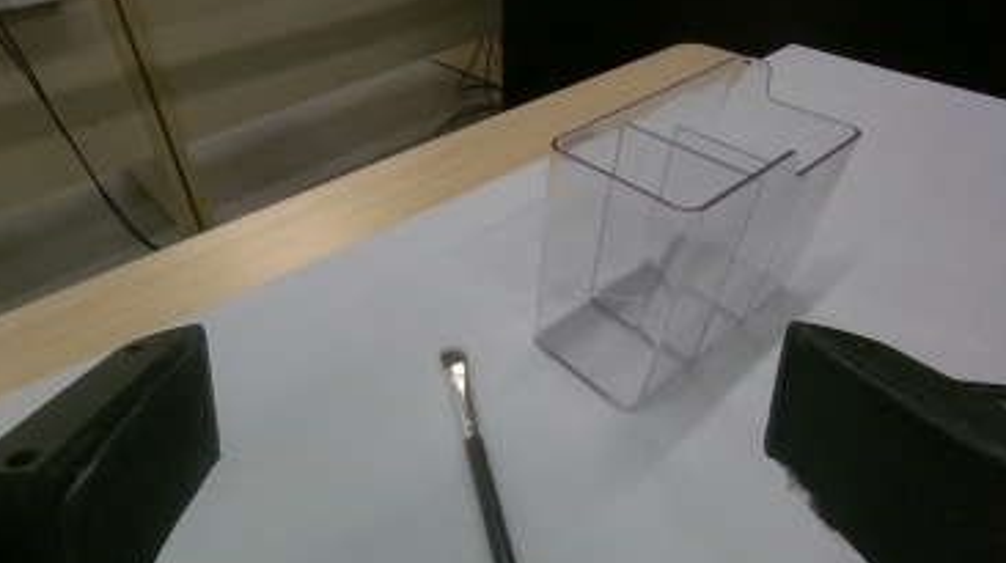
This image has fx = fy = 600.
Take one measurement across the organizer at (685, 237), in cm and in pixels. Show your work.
True size ~ 15.5 cm
Opposite edges: (566, 366), (758, 78)
Size in the image = sqrt((758 - 566)**2 + (366 - 78)**2) = 346 px
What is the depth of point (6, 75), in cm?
105.5
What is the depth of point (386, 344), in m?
0.281
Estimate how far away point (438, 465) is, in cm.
23.3
